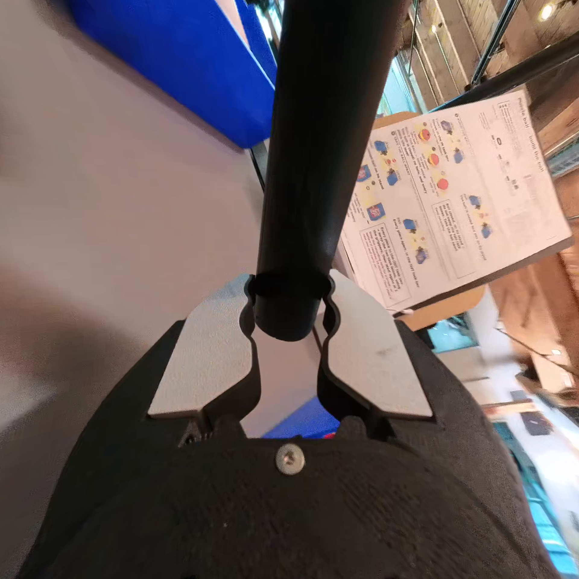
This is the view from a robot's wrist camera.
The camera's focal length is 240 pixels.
- Need to know if point [326, 499] is further from the camera than point [276, 218].
A) No
B) Yes
- A
- Who's farther from the camera here, point [304, 377] or point [466, 55]?
A) point [304, 377]
B) point [466, 55]
- B
- Need depth of point [290, 45] from the camera.
A) 3 inches
B) 4 inches
- A
- Point [203, 272] is how far from the camera?
A) 9 inches
B) 1 inch
C) 2 inches
D) 5 inches
- A
- Need depth of point [567, 564] from the camera.
A) 172 inches
B) 112 inches
C) 404 inches
D) 264 inches
- A
